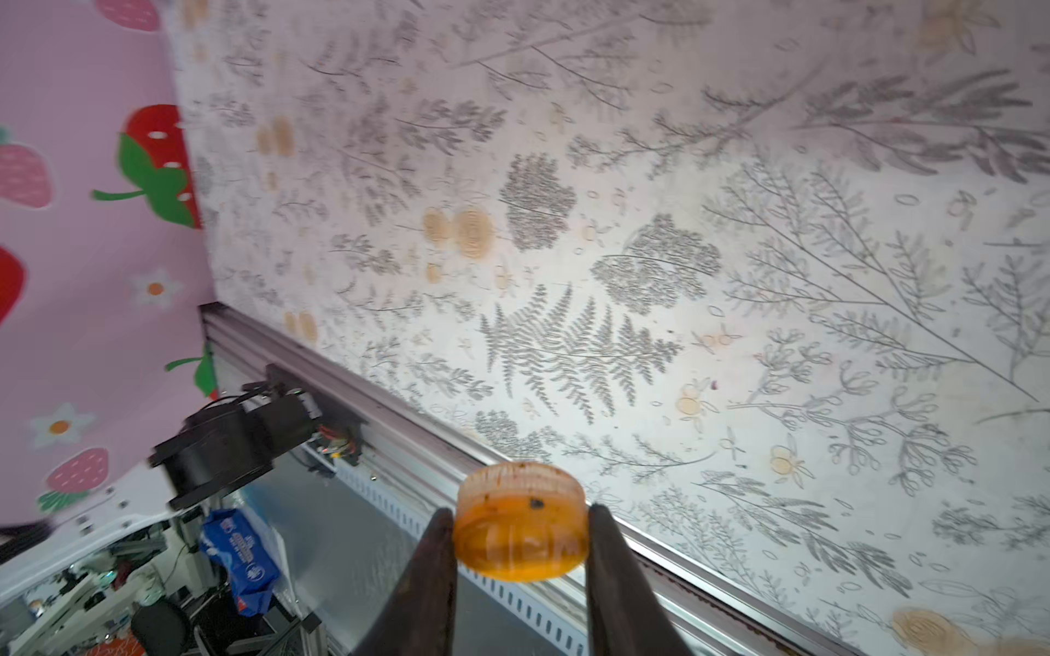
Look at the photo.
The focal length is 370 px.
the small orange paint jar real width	3cm
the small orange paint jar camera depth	8cm
